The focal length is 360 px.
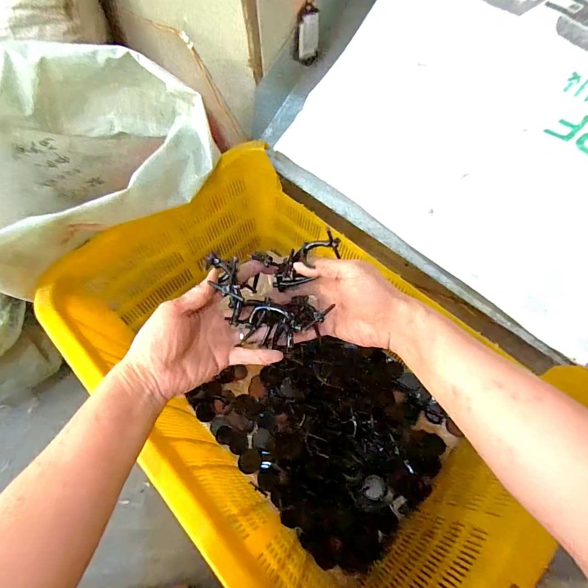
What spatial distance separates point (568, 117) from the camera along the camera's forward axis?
48.8 cm

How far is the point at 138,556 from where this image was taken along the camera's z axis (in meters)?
0.56

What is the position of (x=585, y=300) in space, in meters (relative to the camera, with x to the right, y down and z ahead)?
(0.353, 0.009, 0.450)

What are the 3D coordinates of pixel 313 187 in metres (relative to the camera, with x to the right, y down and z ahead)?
(0.032, -0.179, 0.616)

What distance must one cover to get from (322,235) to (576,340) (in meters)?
0.39

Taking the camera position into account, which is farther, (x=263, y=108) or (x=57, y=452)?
(x=263, y=108)

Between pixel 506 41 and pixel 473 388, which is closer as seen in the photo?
pixel 473 388

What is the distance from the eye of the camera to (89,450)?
0.27 meters

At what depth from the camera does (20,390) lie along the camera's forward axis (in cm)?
63.3

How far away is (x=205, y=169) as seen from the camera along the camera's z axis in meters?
0.53

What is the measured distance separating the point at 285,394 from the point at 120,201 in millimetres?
406

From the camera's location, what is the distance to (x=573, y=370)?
437 mm

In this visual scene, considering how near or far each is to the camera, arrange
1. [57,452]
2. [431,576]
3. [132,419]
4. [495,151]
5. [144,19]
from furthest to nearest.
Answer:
[144,19] > [495,151] > [431,576] > [132,419] > [57,452]

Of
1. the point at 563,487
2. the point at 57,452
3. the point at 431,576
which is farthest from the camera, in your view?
the point at 431,576

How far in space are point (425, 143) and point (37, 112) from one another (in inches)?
22.16

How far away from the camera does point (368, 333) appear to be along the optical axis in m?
0.34

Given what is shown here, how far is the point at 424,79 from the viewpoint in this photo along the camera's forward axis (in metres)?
0.56

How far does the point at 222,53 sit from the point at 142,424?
27.00 inches

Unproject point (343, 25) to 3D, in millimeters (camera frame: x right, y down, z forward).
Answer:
(80, -432, 599)

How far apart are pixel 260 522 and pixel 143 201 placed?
0.43 metres

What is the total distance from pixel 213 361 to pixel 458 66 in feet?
1.79

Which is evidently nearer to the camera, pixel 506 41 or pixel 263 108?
pixel 506 41

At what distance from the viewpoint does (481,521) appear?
0.39 metres
